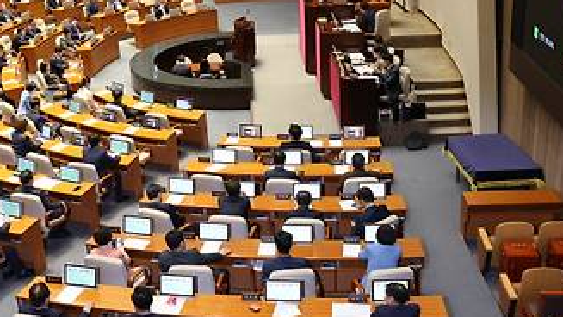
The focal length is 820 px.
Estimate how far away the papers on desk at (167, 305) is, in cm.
848.0
